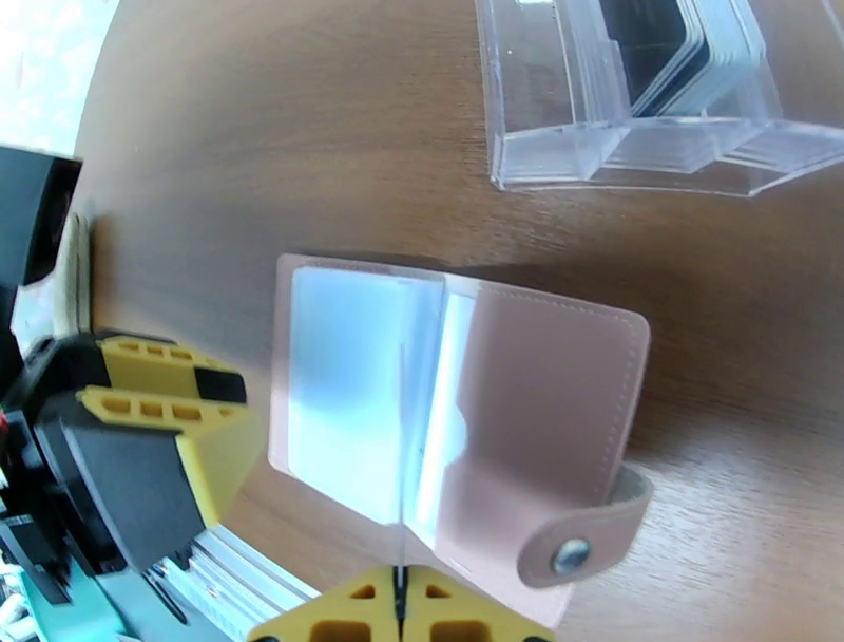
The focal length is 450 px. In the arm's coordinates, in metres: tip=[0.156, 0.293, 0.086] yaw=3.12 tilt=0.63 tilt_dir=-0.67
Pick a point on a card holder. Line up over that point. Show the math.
Card holder: at (432, 407)
Where the gripper would land: (524, 467)
Error right in the picture ≈ -0.030 m
Error up in the picture ≈ 0.021 m
Picture right, in the arm's axes = (cos(yaw), sin(yaw)) = (cos(3.12), sin(3.12)) = (-1.000, 0.022)
Picture up, in the arm's axes = (-sin(yaw), cos(yaw)) = (-0.022, -1.000)
Move = error right × picture right + error up × picture up = -0.030 × (-1.000, 0.022) + 0.021 × (-0.022, -1.000) = (0.030, -0.022) m
New position = tip + move = (0.156, 0.293) + (0.030, -0.022) = (0.186, 0.271) m
Distance to move = √(0.030² + (-0.022)²) = 0.037 m
Lined up before moving (within 0.02 m)? 0.037 ≥ 0.02, so no
